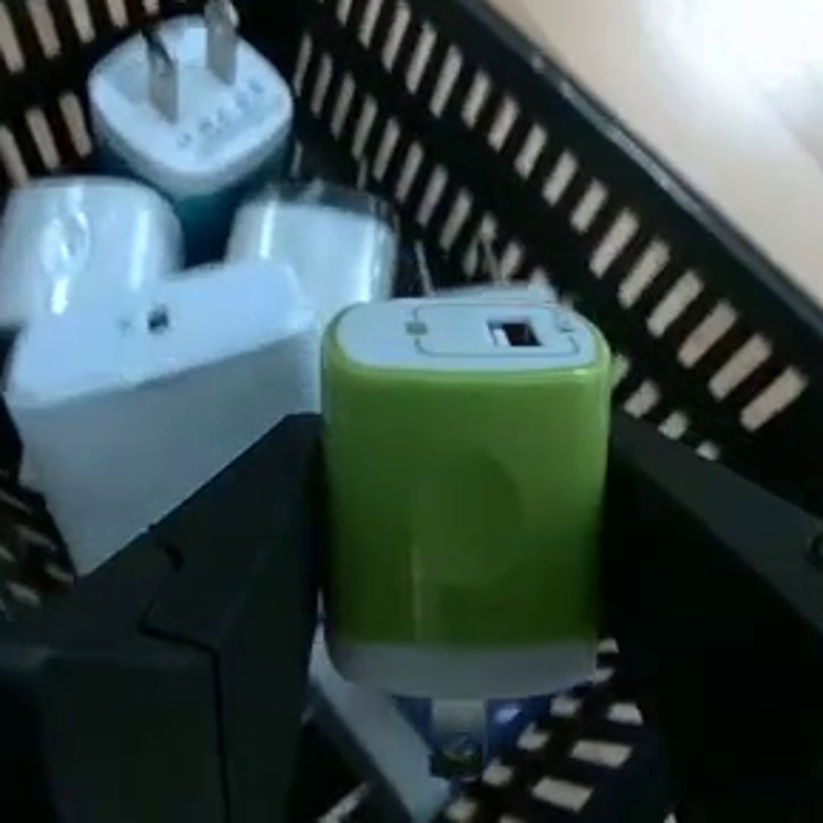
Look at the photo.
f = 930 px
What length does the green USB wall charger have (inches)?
1.6 in
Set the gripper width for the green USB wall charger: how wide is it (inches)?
1.0 in
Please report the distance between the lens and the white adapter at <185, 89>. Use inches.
6.2 in
